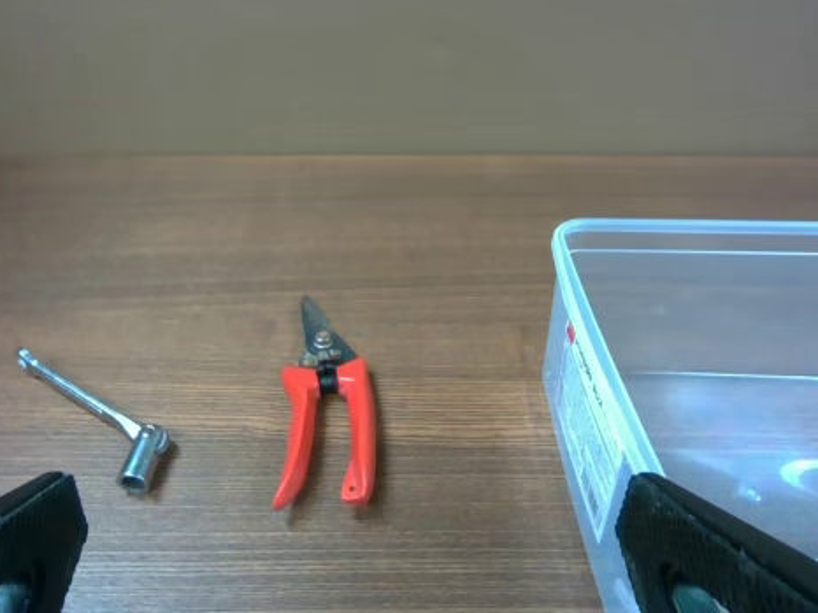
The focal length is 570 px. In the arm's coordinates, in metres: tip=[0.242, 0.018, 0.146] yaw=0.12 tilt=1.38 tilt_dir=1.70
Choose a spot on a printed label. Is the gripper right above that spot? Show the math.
Printed label: at (583, 382)
Spot straight below the gripper: below the image
Offset right in the image ≈ 0.089 m
Offset up in the image ≈ 0.105 m
Image right, in the arm's axes = (cos(yaw), sin(yaw)) = (cos(0.12), sin(0.12)) = (0.993, 0.120)
Image up, in the arm's axes = (-sin(yaw), cos(yaw)) = (-0.120, 0.993)
Move = offset right × image right + offset up × image up = 0.089 × (0.993, 0.120) + 0.105 × (-0.120, 0.993) = (0.076, 0.115) m
Goal = tip + move = (0.242, 0.018) + (0.076, 0.115) = (0.318, 0.133) m
Distance to move = √(0.076² + 0.115²) = 0.138 m
Lined up (within 0.02 m)? 0.138 ≥ 0.02, so no
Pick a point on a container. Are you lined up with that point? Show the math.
Container: at (731, 369)
Spot straight below the gripper: below the image
Offset right in the image ≈ 0.218 m
Offset up in the image ≈ 0.185 m
Image right, in the arm's axes = (cos(yaw), sin(yaw)) = (cos(0.12), sin(0.12)) = (0.993, 0.120)
Image up, in the arm's axes = (-sin(yaw), cos(yaw)) = (-0.120, 0.993)
Move = offset right × image right + offset up × image up = 0.218 × (0.993, 0.120) + 0.185 × (-0.120, 0.993) = (0.194, 0.210) m
Goal = tip + move = (0.242, 0.018) + (0.194, 0.210) = (0.436, 0.228) m
Distance to move = √(0.194² + 0.210²) = 0.286 m
Lined up (within 0.02 m)? 0.286 ≥ 0.02, so no
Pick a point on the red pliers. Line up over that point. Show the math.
Red pliers: at (332, 373)
Spot straight below the gripper: below the image
Offset right in the image ≈ -0.017 m
Offset up in the image ≈ 0.188 m
Image right, in the arm's axes = (cos(yaw), sin(yaw)) = (cos(0.12), sin(0.12)) = (0.993, 0.120)
Image up, in the arm's axes = (-sin(yaw), cos(yaw)) = (-0.120, 0.993)
Move = offset right × image right + offset up × image up = -0.017 × (0.993, 0.120) + 0.188 × (-0.120, 0.993) = (-0.039, 0.185) m
Goal = tip + move = (0.242, 0.018) + (-0.039, 0.185) = (0.203, 0.203) m
Distance to move = √((-0.039)² + 0.185²) = 0.189 m
Lined up before the move (within 0.02 m)? 0.189 ≥ 0.02, so no
